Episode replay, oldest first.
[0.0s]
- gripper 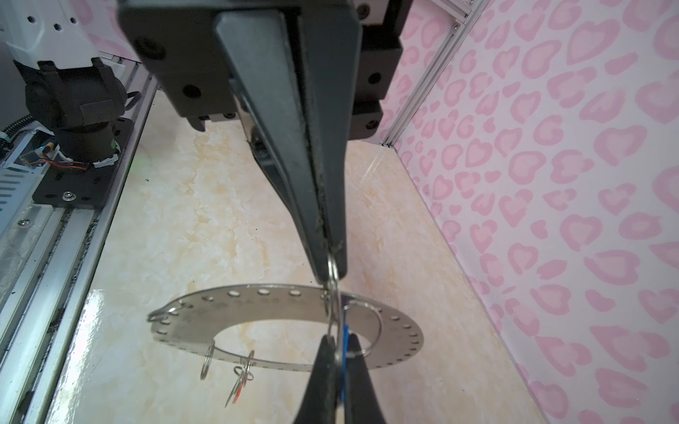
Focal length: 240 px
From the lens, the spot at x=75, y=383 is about 24.2 cm away.
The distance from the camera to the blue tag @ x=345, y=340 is 8.6 cm.
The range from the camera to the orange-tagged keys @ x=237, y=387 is 28.8 cm.
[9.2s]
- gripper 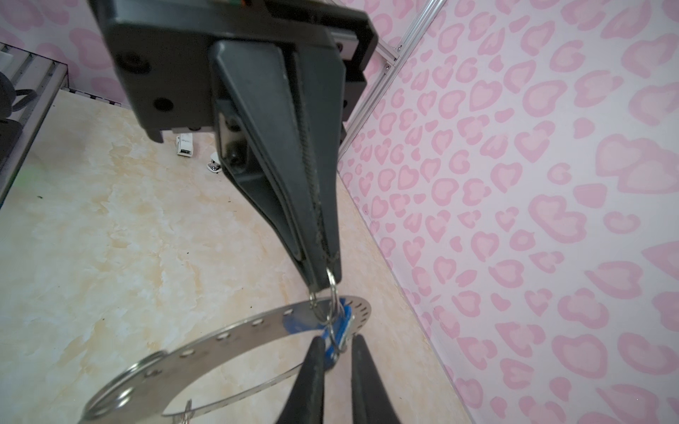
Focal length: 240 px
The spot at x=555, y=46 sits 49.4 cm from the camera.
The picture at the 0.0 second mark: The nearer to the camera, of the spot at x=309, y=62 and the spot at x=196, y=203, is the spot at x=309, y=62.
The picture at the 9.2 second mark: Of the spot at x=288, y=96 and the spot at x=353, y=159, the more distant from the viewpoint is the spot at x=353, y=159.
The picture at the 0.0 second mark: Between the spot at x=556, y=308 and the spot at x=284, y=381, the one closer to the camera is the spot at x=284, y=381.
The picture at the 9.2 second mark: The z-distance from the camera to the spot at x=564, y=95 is 47.5 cm.
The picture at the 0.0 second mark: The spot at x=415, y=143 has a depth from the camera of 82.5 cm.
